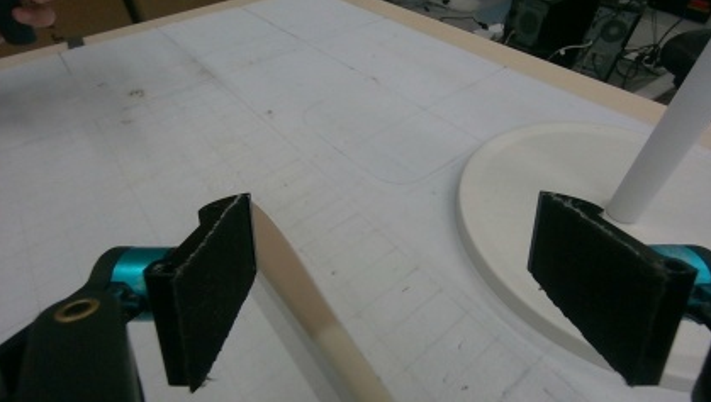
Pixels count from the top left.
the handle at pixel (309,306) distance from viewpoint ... 8.2 in
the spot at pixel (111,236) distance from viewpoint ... 9.9 in
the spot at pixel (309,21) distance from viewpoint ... 20.4 in
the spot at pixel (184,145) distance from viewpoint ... 12.7 in
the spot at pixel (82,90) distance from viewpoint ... 15.7 in
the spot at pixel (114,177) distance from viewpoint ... 11.6 in
